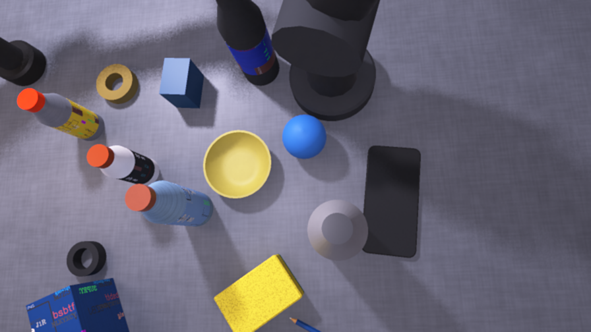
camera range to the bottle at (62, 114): 20.6 inches
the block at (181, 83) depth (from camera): 21.4 inches
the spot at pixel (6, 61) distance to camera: 23.4 inches
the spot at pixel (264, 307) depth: 19.3 inches
